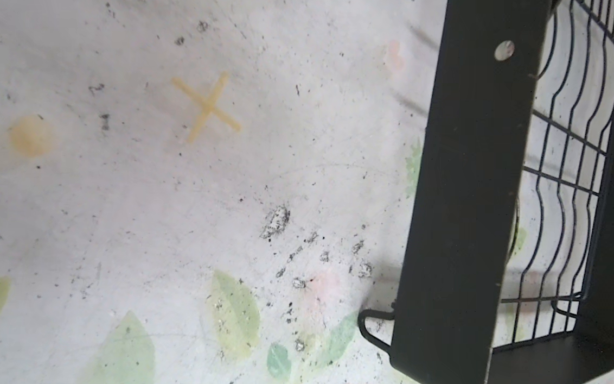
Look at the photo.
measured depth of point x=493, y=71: 0.173 m
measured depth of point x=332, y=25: 0.187 m
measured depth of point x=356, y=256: 0.210 m
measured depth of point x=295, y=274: 0.186 m
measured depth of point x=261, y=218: 0.171 m
